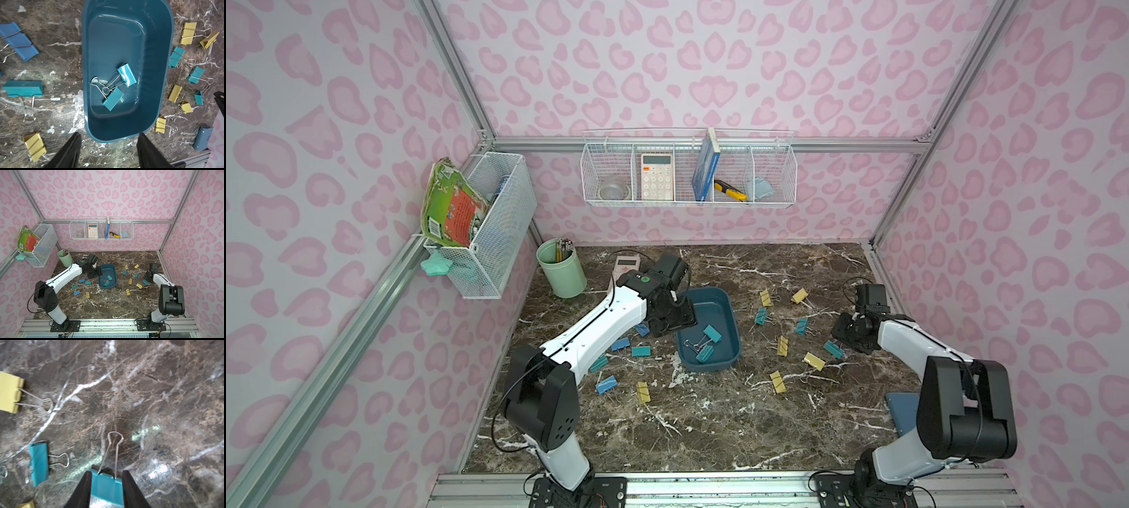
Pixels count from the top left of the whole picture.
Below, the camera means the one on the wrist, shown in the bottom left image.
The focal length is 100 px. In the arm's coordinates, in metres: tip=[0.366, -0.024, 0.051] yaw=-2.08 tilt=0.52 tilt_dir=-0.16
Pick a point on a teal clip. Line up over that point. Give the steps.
Teal clip: pixel (106, 486)
Where the gripper would land: (111, 461)
Error right in the picture ≈ -0.004 m
Error up in the picture ≈ -0.025 m
Picture right, in the arm's axes = (cos(yaw), sin(yaw)) = (cos(-2.08), sin(-2.08)) = (-0.487, -0.873)
Picture up, in the arm's axes = (-sin(yaw), cos(yaw)) = (0.873, -0.487)
Move = error right × picture right + error up × picture up = -0.004 × (-0.487, -0.873) + (-0.025) × (0.873, -0.487) = (-0.020, 0.016) m
New position = tip + move = (0.366, -0.024) + (-0.020, 0.016) = (0.346, -0.008) m
Length of the move = √((-0.020)² + 0.016²) = 0.026 m
Lined up before the move (within 0.02 m)? 0.026 ≥ 0.02, so no
